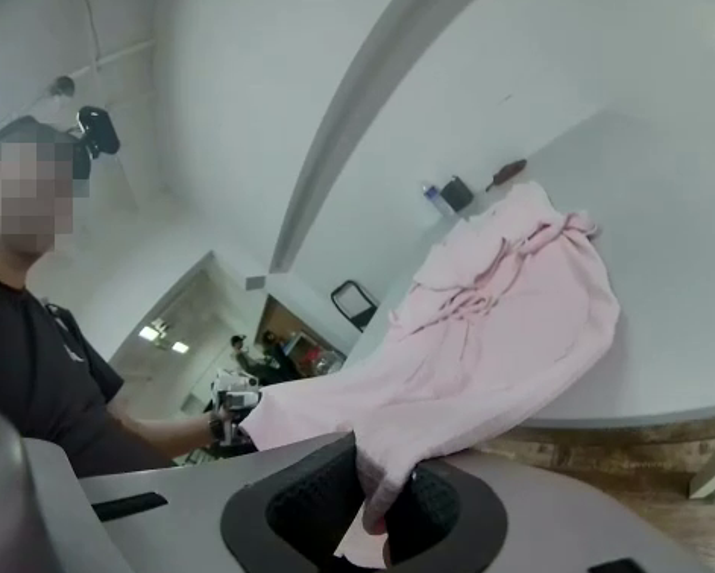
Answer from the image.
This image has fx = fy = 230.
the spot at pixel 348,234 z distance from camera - 1.58 m
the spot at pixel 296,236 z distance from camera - 1.90 m
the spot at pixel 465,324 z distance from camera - 0.36 m
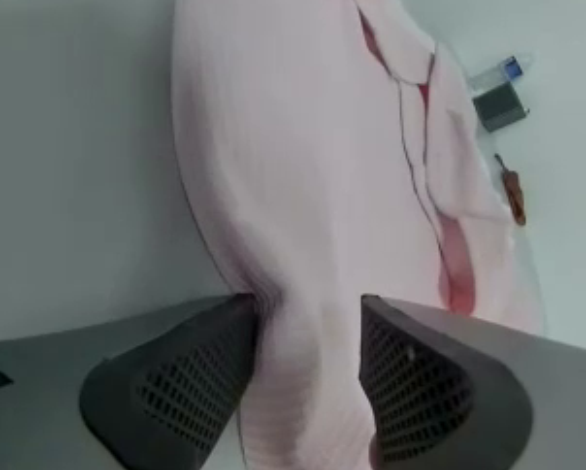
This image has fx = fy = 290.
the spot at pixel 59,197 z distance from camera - 0.07 m
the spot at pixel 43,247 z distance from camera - 0.07 m
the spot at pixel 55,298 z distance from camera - 0.07 m
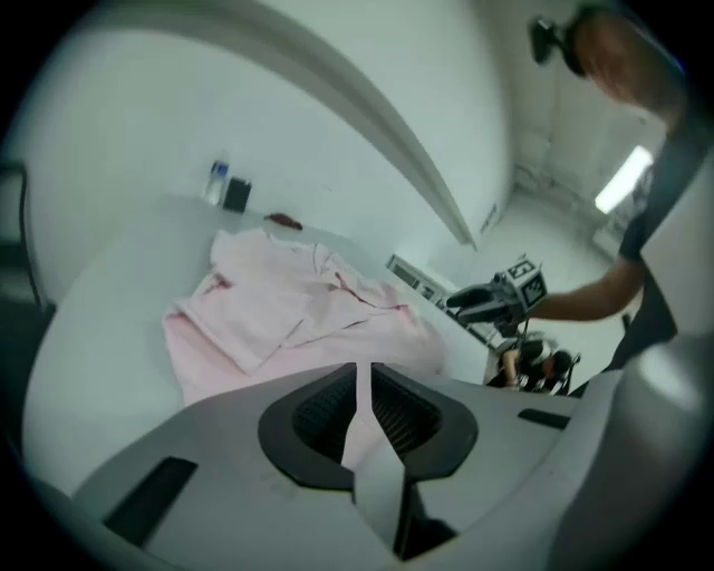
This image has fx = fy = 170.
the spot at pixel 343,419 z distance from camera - 0.08 m
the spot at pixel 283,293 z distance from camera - 0.28 m
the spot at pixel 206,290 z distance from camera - 0.20 m
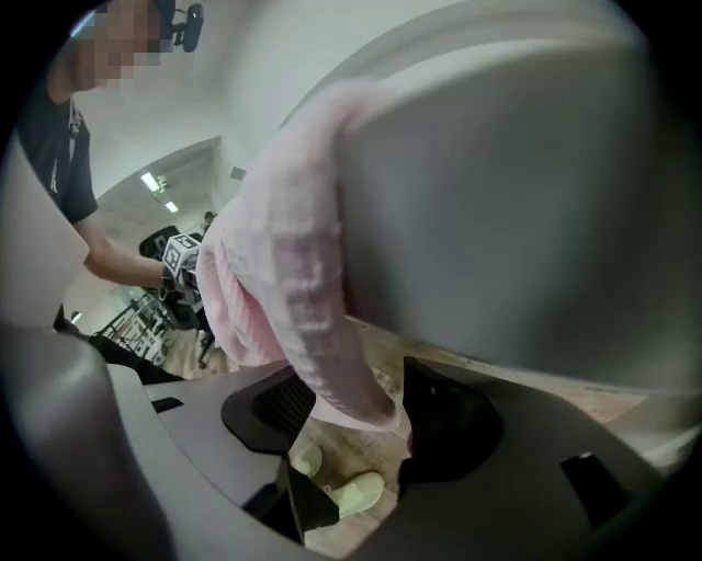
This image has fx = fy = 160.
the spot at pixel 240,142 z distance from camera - 1.44 m
